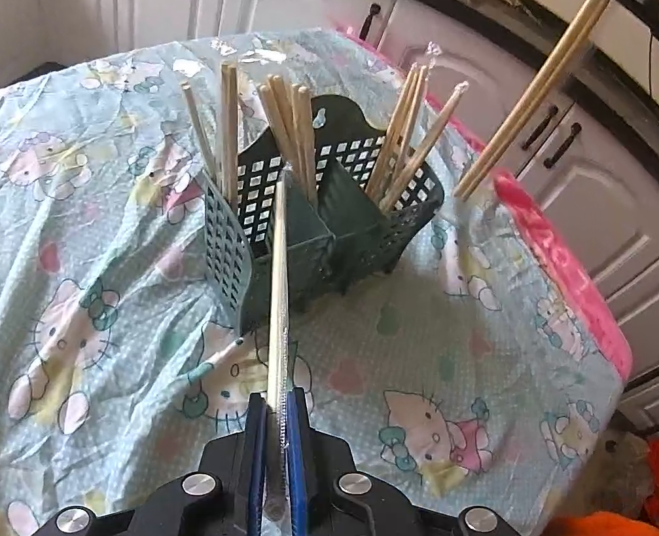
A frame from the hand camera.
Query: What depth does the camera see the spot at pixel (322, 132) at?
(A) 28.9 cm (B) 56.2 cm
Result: A
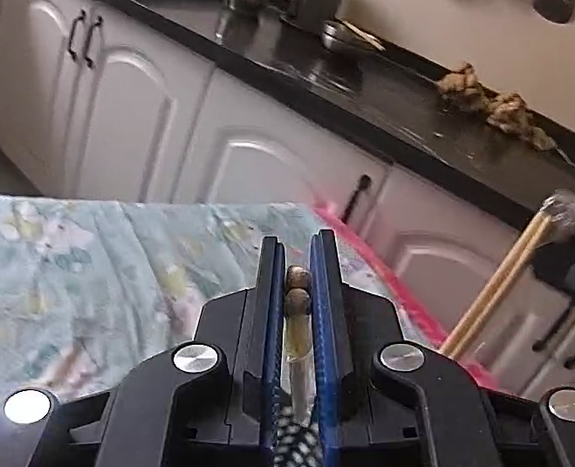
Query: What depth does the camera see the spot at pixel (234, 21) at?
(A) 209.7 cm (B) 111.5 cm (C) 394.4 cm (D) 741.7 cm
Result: B
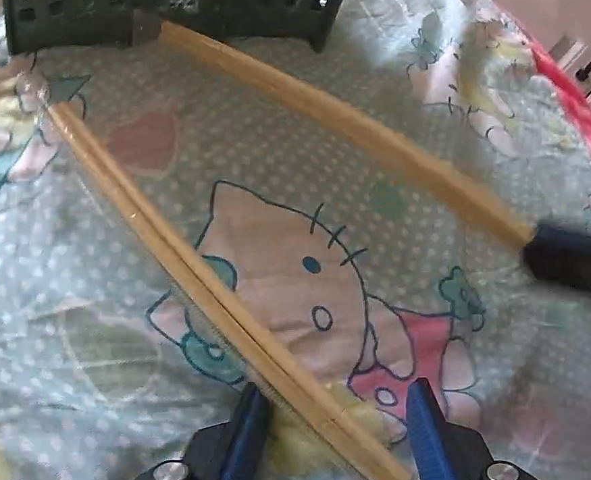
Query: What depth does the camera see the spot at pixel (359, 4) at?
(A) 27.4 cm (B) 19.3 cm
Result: A
